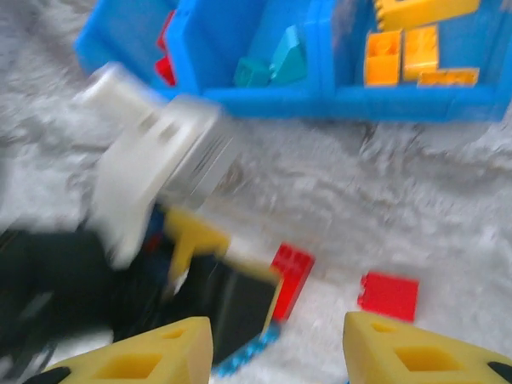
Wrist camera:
Input: Estimate the straight-line distance from the gripper tips to the hollow yellow brick near (420, 55). I need it in metres. Reply in plain English.
Output: It's 0.336 m.
Input: I want to know the distance between the gripper fingertips and the blue tray near (210, 33). I need it in metres. Reply in plain English.
Output: Looks like 0.361 m.
